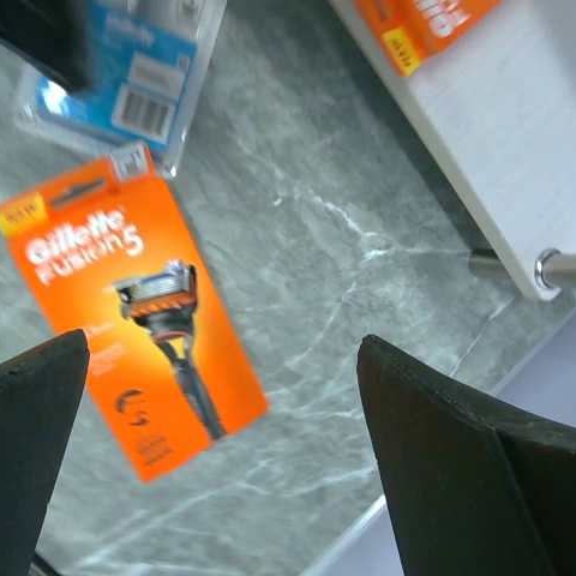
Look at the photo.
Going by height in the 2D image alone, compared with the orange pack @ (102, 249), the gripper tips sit lower.
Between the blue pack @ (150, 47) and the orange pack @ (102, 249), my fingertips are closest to the orange pack.
